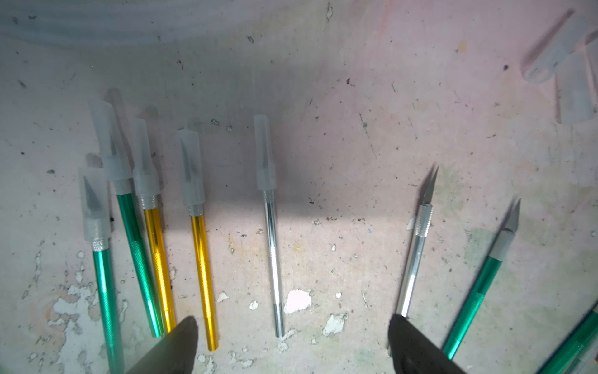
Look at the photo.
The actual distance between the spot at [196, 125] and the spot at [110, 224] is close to 3.1 in.
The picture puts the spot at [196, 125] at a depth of 4.9 in.
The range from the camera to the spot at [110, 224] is 5.2 in.
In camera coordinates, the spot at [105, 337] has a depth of 5.8 in.
